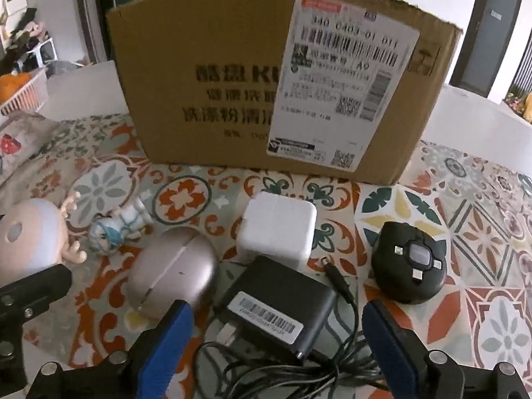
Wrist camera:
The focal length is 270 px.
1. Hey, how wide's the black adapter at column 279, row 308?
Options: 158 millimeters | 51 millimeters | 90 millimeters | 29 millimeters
51 millimeters
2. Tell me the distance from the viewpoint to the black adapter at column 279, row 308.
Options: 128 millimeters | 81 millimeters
128 millimeters
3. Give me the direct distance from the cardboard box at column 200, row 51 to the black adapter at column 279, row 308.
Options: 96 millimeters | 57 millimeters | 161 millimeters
161 millimeters
